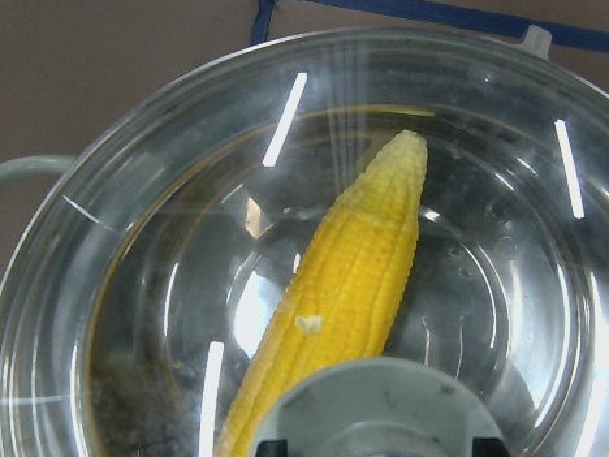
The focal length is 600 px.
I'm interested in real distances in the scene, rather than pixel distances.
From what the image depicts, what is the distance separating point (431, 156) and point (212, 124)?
0.305 ft

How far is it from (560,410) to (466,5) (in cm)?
19.7

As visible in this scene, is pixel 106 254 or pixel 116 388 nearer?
pixel 106 254

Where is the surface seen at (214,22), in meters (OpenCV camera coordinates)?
(-0.045, -0.102, 0.306)

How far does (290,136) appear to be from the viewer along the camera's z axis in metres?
0.22

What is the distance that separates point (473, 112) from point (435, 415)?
101 millimetres

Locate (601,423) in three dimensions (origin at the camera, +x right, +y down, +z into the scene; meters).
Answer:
(0.118, 0.078, 0.231)

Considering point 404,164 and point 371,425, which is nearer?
point 371,425

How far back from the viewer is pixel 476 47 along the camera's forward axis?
0.19m

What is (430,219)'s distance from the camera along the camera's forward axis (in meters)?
0.27

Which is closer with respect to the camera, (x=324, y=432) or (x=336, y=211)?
(x=324, y=432)

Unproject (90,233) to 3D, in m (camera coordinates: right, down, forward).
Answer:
(-0.069, 0.002, 0.200)

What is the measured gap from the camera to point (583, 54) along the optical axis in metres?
0.30

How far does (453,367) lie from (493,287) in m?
0.04

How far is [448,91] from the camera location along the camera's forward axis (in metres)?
0.19

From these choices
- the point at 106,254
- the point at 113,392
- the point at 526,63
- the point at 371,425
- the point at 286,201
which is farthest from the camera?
the point at 286,201

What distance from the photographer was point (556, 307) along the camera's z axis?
10.07 inches

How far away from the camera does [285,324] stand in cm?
23.8

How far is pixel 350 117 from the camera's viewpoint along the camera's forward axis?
0.21m

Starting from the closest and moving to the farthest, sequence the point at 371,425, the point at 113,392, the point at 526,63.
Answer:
the point at 371,425
the point at 526,63
the point at 113,392

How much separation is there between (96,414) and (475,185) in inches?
6.81

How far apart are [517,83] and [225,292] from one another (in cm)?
16.0

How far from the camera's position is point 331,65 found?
0.19 meters
